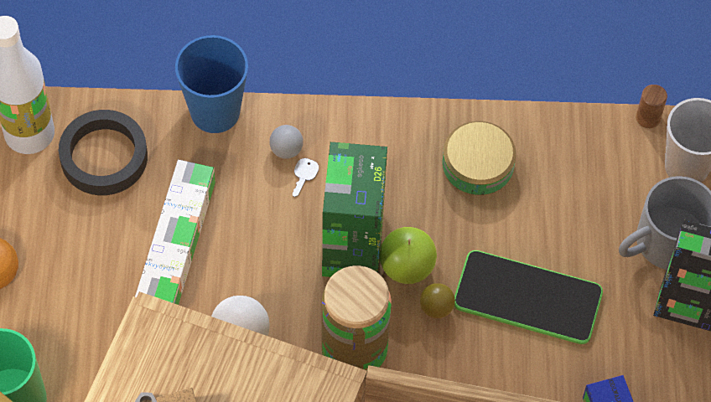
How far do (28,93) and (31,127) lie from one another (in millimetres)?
73

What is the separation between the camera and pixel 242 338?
7.092 ft

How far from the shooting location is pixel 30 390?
2.27m

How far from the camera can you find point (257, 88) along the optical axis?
336.0cm

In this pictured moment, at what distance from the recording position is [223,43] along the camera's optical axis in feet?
8.07

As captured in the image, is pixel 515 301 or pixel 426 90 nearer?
pixel 515 301

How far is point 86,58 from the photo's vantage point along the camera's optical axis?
11.090 feet

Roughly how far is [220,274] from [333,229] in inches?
7.02

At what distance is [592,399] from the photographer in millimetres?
2324

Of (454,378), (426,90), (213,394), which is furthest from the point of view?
(426,90)

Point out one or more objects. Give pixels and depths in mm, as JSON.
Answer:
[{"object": "ball", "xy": [437, 301], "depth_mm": 2376}, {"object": "bottle", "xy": [22, 94], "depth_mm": 2379}]

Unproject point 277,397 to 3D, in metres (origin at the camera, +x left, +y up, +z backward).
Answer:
(0.078, -0.198, -2.133)

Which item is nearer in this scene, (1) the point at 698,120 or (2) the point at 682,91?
(1) the point at 698,120

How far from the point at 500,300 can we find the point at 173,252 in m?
0.38

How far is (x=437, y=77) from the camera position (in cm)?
337.5

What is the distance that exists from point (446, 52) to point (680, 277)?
1149 millimetres

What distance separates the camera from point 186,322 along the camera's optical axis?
2169 millimetres

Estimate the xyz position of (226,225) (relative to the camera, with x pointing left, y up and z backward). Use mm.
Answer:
(150, -29, -2458)
